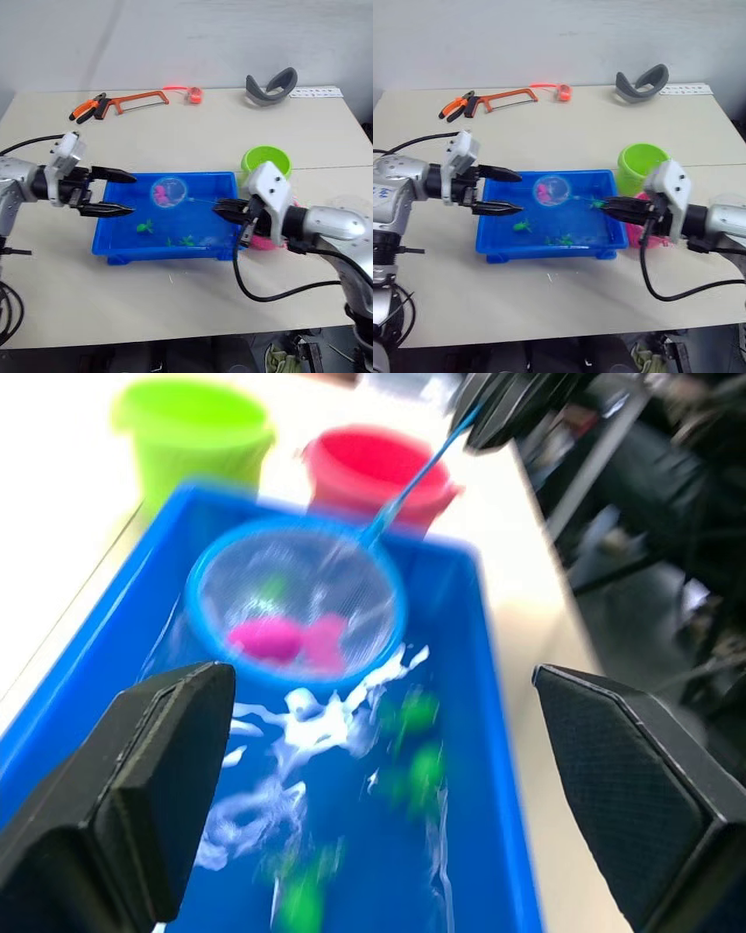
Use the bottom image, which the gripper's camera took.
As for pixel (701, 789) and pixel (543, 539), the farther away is pixel (543, 539).
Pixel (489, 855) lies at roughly 6.9 inches from the camera.
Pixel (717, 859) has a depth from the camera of 2.2 inches.
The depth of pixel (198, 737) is 2.9 inches.
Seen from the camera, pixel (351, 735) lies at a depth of 9.9 inches.
